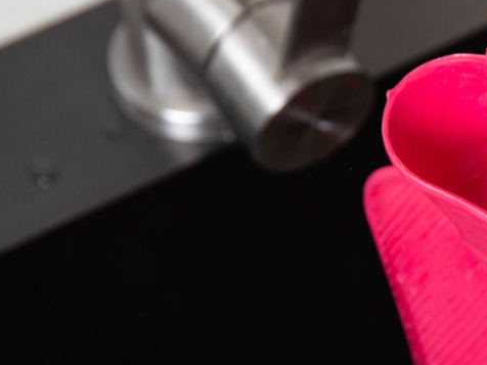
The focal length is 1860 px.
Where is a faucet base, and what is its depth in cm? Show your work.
Position in the image: (162, 96)
Edge pixels: (107, 51), (221, 142)
Apparent span = √((221 − 107)² + (142 − 51)²) = 146 px
True span ≈ 6.8 cm
Distance = focal length × true span ÷ apparent span = 1860 × 6.8 ÷ 146 = 86.6 cm
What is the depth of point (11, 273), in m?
0.83
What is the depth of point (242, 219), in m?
0.89
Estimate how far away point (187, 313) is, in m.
0.91
